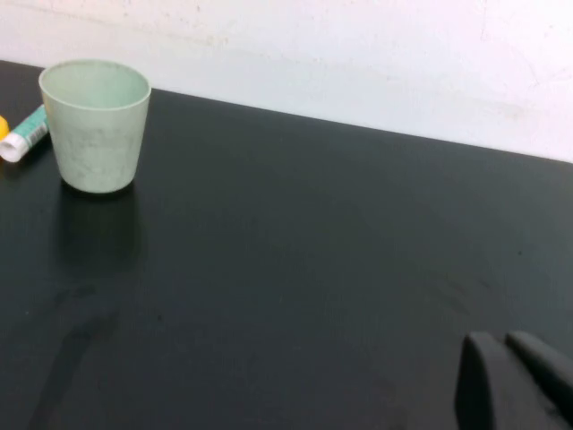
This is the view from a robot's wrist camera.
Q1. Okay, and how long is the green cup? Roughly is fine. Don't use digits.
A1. eleven centimetres

